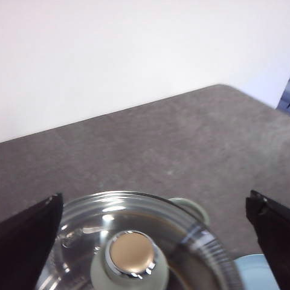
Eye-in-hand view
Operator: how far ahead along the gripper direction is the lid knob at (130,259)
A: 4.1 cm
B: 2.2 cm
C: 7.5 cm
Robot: C
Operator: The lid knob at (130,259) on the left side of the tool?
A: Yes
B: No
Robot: A
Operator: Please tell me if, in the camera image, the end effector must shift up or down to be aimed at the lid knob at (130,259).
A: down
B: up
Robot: A
